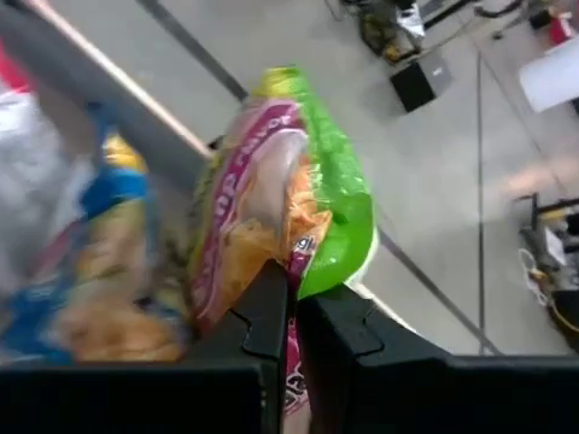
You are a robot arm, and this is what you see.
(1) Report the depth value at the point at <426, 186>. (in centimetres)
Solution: 230.1 cm.
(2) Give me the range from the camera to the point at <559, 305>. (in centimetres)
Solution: 306.8 cm.
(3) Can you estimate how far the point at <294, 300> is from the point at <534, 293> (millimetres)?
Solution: 3420 mm.
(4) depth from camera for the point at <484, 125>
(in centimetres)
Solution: 319.6 cm.
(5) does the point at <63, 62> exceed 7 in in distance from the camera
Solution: Yes.
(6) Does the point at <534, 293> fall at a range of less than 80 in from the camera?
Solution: No.
